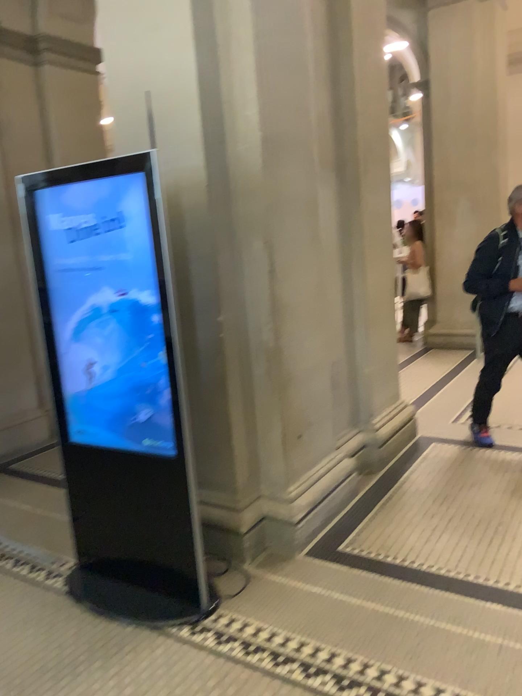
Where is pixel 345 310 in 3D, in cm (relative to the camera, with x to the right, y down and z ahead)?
(51, -22, 356)

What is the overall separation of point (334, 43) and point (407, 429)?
2498 millimetres

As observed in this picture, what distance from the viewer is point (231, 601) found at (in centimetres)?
243

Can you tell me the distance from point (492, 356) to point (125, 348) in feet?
7.46

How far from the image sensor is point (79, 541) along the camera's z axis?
2703 mm

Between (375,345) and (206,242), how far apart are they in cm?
168

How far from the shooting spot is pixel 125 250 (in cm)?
223

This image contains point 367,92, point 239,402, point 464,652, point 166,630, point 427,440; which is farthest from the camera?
point 427,440

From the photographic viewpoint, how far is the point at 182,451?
7.57 feet

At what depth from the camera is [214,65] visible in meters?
2.55

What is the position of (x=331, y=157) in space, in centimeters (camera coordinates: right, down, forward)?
(39, -106, 326)

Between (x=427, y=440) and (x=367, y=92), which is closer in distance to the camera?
(x=367, y=92)

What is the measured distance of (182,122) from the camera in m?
2.50

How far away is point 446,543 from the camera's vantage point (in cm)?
273

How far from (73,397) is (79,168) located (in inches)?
38.2

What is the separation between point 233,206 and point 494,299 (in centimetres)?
173

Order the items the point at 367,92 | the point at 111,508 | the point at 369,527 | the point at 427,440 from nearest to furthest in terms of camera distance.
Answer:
the point at 111,508, the point at 369,527, the point at 367,92, the point at 427,440

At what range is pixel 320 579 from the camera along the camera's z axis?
2529 mm

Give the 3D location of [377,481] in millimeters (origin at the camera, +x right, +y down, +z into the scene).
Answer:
(686, 801, 3436)

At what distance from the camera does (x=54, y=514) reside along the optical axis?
11.2 ft

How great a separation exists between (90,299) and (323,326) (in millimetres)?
1290

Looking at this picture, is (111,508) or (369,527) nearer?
(111,508)

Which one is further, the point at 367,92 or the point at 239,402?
the point at 367,92
